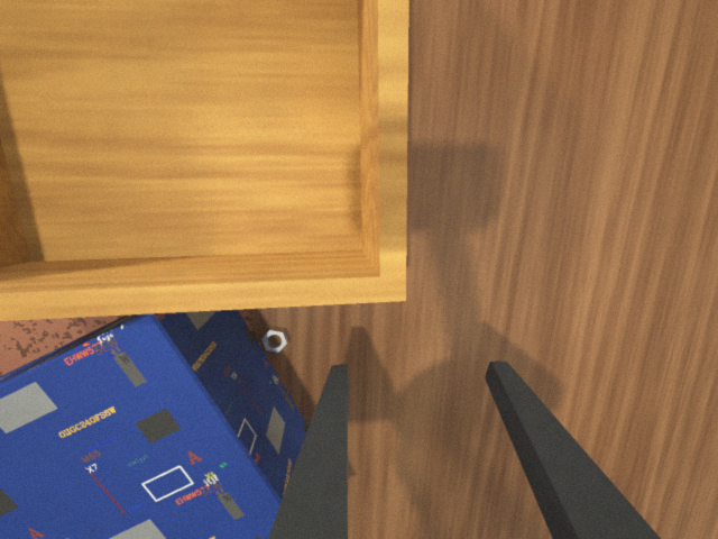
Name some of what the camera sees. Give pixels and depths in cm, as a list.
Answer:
- box [148,434]: 9.5 cm
- nut [273,345]: 14.4 cm
- bin [201,155]: 12.4 cm

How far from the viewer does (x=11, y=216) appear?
4.71 inches

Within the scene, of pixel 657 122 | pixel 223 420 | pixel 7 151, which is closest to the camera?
pixel 223 420

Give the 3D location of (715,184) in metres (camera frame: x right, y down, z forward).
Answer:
(0.167, -0.040, 0.150)

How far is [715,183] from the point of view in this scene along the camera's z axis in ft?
0.490

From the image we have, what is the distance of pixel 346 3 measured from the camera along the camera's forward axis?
0.386 ft

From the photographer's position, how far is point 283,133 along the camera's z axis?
4.92 inches

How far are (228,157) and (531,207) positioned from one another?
0.132m

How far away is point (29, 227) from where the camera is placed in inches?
4.88

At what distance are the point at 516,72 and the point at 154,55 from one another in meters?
0.140

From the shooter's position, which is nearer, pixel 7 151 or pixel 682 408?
pixel 7 151

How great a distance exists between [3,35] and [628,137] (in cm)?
24.6

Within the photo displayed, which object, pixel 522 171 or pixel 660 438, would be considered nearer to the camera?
pixel 522 171

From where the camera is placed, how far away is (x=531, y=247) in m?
0.148

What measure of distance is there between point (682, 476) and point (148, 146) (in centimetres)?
32.5

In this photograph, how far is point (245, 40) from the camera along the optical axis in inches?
4.61

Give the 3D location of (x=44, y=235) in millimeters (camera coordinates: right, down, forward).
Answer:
(-124, -13, 125)

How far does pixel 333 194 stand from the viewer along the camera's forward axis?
132 mm
